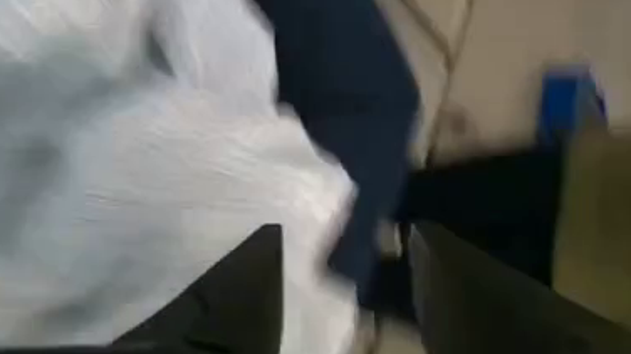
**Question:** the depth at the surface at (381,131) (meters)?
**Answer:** 0.278 m.

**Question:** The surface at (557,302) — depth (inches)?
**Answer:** 2.9 in.

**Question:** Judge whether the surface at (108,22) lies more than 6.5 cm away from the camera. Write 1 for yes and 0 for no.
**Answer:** 1

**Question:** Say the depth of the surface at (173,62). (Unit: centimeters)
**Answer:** 17.1 cm.

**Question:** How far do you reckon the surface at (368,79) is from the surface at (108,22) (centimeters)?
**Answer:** 15.3 cm.

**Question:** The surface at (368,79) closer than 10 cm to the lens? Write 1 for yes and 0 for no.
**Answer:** 0

